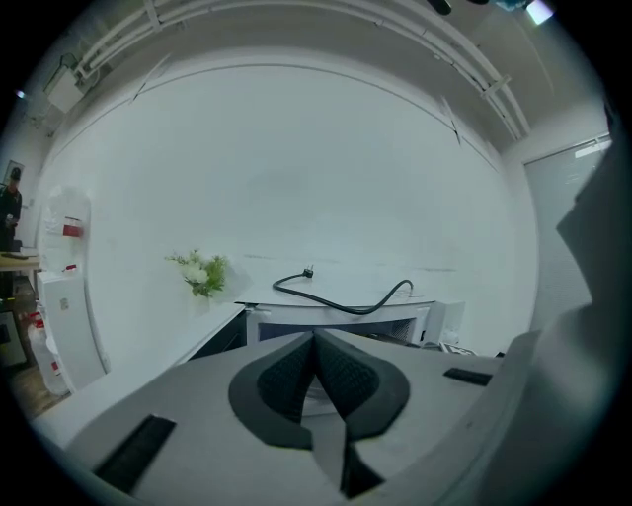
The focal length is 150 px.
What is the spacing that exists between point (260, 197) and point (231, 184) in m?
0.13

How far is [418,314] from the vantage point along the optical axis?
0.843 feet

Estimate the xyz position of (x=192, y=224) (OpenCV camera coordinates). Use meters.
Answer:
(-0.460, -0.104, 0.452)

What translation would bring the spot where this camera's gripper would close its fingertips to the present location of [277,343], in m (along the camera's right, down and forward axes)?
(-0.033, 0.006, -0.023)

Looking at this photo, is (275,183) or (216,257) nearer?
(216,257)

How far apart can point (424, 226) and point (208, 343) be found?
821 millimetres

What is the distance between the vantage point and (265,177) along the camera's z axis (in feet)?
1.66

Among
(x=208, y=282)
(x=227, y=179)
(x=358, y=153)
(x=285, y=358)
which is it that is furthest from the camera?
(x=358, y=153)

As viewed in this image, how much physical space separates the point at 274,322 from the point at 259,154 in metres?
0.60

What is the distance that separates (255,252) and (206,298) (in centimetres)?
22.5

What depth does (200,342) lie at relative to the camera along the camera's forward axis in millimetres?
86

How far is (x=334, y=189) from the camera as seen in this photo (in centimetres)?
54.6

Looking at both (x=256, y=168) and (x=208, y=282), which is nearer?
(x=208, y=282)

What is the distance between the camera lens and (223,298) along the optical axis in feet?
1.45

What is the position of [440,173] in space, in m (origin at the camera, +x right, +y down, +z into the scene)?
(0.748, -0.480, 0.681)

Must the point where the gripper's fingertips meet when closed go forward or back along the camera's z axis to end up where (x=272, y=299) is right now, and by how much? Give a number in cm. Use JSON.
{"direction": "forward", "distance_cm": 11.2}

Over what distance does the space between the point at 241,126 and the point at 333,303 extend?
782 mm

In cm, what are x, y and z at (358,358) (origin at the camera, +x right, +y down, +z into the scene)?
(2.1, 5.2, 6.3)

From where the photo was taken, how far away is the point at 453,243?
0.66 m

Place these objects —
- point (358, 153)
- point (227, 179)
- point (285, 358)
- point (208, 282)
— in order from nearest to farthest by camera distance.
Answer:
point (285, 358)
point (208, 282)
point (227, 179)
point (358, 153)

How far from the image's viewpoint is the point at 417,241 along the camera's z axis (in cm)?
60.4

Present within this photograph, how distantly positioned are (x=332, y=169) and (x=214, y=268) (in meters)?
0.56

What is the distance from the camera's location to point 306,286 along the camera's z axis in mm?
463

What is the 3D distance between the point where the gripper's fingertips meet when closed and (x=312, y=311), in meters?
0.11

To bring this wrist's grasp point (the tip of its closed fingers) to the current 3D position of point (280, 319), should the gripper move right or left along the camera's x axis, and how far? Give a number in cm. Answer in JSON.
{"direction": "left", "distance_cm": 6.1}

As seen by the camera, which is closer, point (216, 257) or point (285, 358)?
point (285, 358)

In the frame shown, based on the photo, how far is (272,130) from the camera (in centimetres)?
51.8
